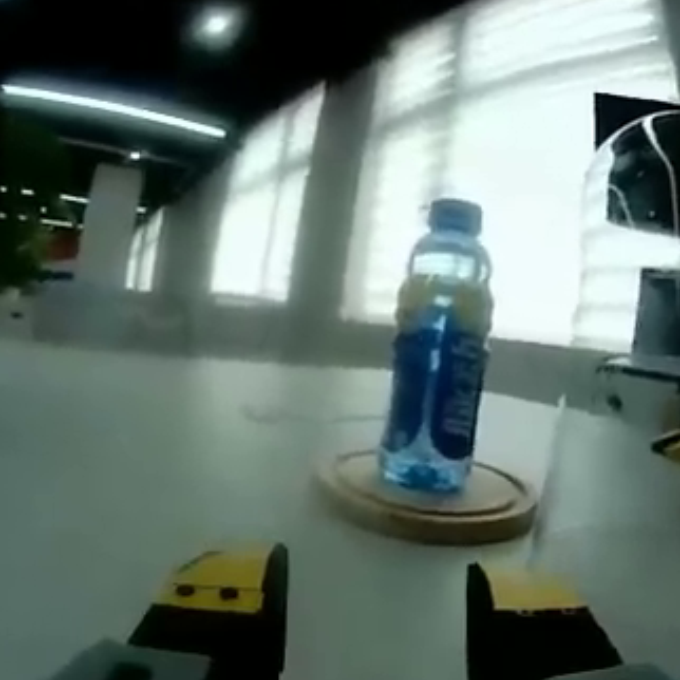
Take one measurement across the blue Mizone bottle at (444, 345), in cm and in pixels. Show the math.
True size ≈ 6.5 cm
Opposite edges: (395, 339), (487, 351)
Apparent size = √((487 - 395)² + (351 - 339)²) = 93 px
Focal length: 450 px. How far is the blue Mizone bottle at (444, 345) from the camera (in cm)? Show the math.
Depth = focal length · true size / apparent size = 450 · 6.5 / 93 = 31.5 cm
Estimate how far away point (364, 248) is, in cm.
251.6
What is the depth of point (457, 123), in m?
2.022
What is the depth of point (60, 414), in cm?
38.6
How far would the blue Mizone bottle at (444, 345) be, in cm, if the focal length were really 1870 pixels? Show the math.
Depth = focal length · true size / apparent size = 1870 · 6.5 / 93 = 130.7 cm
